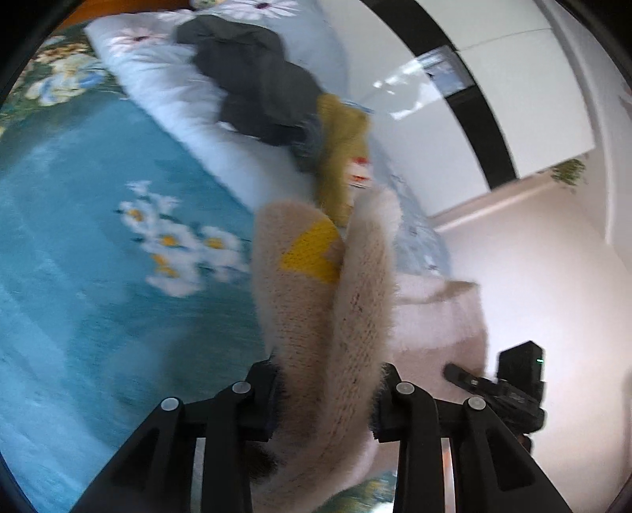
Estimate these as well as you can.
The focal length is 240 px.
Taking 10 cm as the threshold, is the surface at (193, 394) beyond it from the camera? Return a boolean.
True
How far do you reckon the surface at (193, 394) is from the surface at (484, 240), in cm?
About 288.0 cm.
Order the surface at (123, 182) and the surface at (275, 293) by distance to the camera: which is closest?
Going with the surface at (275, 293).
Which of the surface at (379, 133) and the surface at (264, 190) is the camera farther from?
Probably the surface at (379, 133).
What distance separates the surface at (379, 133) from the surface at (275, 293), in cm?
I get 158.3 cm.
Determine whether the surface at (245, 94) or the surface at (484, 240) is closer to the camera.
The surface at (245, 94) is closest.
